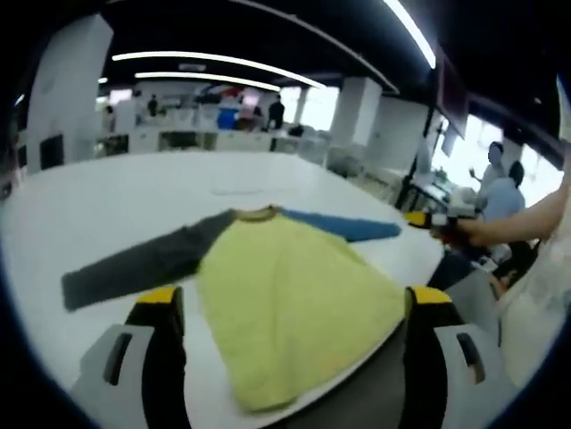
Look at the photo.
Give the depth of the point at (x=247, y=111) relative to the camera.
492.7 cm

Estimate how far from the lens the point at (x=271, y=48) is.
345.8 cm

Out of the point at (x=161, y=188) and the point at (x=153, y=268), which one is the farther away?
the point at (x=161, y=188)

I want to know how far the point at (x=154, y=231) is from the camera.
33.3 cm

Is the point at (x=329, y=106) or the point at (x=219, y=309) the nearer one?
the point at (x=219, y=309)

